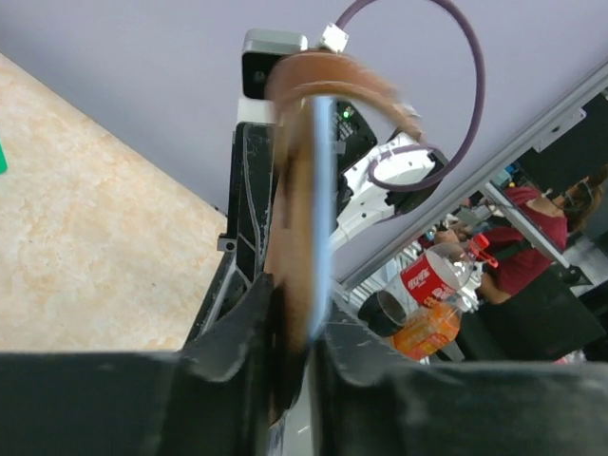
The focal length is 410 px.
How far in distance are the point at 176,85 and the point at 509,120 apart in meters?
0.67

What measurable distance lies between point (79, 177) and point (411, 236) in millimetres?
687

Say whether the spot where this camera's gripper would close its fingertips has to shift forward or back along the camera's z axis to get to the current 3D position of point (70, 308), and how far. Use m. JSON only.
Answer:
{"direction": "forward", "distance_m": 0.377}

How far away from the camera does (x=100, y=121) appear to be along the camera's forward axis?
2.885 ft

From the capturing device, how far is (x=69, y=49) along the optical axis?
2.659 ft

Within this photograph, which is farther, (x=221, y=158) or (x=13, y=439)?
(x=221, y=158)

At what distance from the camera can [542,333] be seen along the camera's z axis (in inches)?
98.10

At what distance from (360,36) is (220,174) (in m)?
0.41

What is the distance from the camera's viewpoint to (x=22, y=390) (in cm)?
3.2

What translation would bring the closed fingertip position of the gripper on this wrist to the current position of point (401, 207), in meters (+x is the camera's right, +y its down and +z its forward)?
(0.150, -0.050, 0.471)

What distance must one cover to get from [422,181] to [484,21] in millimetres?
375

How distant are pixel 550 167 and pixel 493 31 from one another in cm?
36.1

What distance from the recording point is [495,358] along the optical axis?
2.41 metres

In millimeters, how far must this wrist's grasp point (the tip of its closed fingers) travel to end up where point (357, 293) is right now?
901

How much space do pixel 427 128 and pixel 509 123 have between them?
0.520ft

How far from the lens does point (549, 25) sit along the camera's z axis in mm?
722

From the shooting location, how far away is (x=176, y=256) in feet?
2.36

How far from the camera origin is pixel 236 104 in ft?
2.74

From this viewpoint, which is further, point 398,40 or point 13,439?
point 398,40

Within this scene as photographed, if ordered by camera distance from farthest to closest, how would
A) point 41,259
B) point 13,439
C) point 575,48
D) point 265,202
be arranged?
point 575,48
point 41,259
point 265,202
point 13,439

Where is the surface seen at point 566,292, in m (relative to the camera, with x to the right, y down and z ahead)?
(1.561, 0.381, 2.476)

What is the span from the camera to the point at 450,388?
0.137 feet

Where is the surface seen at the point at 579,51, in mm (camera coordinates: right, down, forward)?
(491, -314, 740)

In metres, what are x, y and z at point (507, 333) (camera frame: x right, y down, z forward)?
(1.257, 0.654, 2.564)

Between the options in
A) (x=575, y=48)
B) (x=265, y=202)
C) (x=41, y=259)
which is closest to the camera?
(x=265, y=202)

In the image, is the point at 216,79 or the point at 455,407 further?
the point at 216,79

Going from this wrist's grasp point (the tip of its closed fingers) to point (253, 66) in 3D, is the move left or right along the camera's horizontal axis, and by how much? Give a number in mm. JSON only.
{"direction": "left", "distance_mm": 28}
